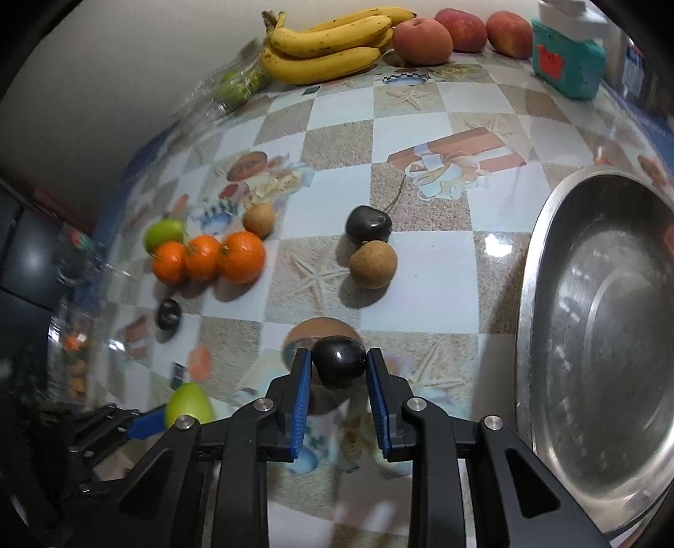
Q1. Looking at the picture, what's the actual width of the dark plum?
A1. 2.5 centimeters

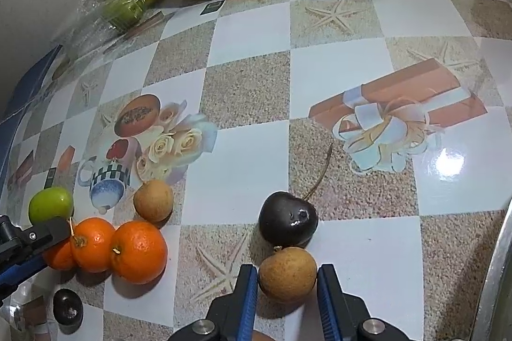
Q2. Looking at the picture, what's the actual width of the dark cherry?
A. 2.7 centimeters
B. 1.2 centimeters
C. 0.6 centimeters
A2. A

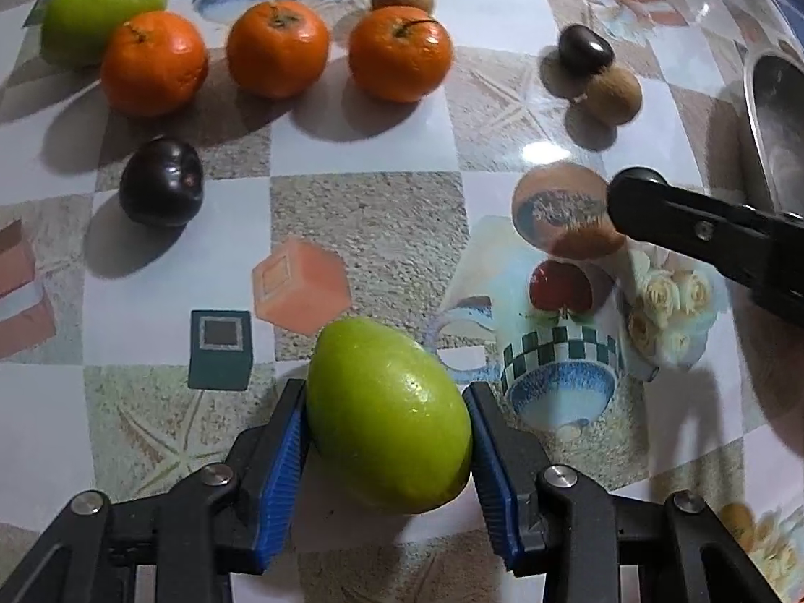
Q3. Looking at the picture, what's the actual width of the green fruit?
A. 3.6 centimeters
B. 7.5 centimeters
C. 2.5 centimeters
D. 5.2 centimeters
A3. A

